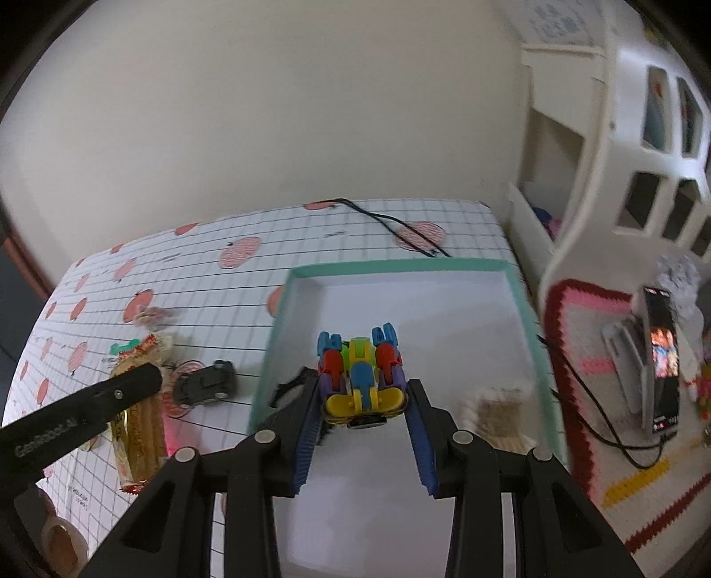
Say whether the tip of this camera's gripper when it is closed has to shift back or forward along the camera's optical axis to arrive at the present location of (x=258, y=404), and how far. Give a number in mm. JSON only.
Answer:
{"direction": "forward", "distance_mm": 49}

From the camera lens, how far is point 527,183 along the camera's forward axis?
1.101ft

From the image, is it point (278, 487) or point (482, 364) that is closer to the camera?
point (278, 487)

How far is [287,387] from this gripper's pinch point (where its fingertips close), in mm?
78

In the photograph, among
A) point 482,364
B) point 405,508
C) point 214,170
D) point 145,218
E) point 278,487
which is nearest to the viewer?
point 278,487

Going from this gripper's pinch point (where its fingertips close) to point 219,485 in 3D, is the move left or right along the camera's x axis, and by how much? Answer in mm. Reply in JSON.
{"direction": "left", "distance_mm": 42}

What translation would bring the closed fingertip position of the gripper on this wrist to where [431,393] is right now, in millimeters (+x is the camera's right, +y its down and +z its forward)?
(51, 22, 56)

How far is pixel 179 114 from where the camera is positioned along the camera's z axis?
0.29 m

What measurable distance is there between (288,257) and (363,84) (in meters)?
0.26

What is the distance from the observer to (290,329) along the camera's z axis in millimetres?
233

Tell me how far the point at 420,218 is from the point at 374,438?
26.3 cm

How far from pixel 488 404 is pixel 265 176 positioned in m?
0.43

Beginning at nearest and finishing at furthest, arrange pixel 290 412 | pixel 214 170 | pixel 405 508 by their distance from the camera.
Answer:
pixel 290 412
pixel 405 508
pixel 214 170

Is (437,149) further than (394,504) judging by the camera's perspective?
Yes

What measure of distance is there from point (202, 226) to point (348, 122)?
29.0 cm

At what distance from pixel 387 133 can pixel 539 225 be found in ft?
0.79

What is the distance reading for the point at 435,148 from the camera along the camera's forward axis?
33.2 centimetres

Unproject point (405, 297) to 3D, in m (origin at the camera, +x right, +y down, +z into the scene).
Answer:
(0.043, -0.012, 0.241)

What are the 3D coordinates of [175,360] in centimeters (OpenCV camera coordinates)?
(-19.0, 5.2, 23.6)

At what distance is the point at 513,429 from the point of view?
13.7 centimetres

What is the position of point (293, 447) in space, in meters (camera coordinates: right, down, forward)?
(-0.019, 0.041, 0.073)

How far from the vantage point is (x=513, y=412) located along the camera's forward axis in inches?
5.61

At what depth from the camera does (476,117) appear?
0.28 meters

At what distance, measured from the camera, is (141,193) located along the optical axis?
0.39 meters

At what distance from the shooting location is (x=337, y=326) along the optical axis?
233mm

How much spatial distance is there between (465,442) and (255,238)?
350mm

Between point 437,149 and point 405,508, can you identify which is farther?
point 437,149
